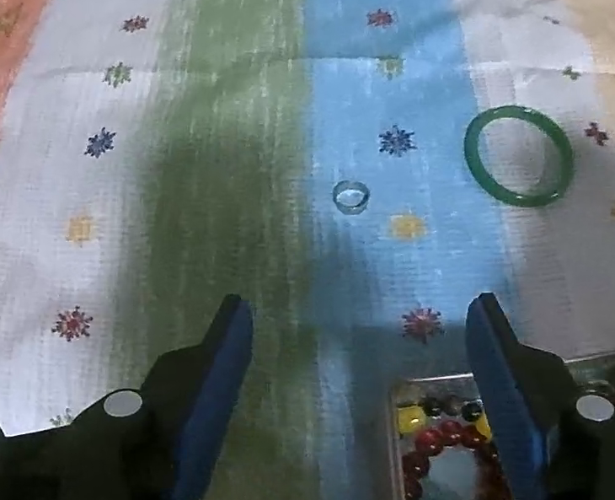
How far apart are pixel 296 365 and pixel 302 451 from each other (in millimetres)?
44

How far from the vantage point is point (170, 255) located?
277mm

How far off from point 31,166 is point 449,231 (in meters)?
0.265

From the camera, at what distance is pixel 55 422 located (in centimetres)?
23.6

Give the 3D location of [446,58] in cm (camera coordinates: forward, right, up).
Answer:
(34.0, 9.8, 13.5)

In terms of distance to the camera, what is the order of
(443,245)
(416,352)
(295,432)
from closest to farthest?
1. (295,432)
2. (416,352)
3. (443,245)

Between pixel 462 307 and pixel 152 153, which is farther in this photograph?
pixel 152 153

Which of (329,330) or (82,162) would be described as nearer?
(329,330)

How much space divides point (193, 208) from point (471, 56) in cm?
22.1

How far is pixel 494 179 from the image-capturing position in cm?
30.2

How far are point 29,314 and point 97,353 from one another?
50mm

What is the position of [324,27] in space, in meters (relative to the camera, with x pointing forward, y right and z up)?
(0.355, 0.011, 0.162)

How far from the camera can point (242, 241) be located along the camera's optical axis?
28.3 centimetres

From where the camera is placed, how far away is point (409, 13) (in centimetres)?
36.1

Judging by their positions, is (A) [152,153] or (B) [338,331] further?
(A) [152,153]

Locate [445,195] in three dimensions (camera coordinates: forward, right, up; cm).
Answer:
(29.9, 8.2, 3.2)

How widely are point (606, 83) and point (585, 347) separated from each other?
8.21 inches

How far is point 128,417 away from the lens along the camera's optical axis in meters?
0.078

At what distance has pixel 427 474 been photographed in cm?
22.6

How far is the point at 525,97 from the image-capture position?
325 mm

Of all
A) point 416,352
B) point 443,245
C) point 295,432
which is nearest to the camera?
point 295,432

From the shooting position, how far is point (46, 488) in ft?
0.215

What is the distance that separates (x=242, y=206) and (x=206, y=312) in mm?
65
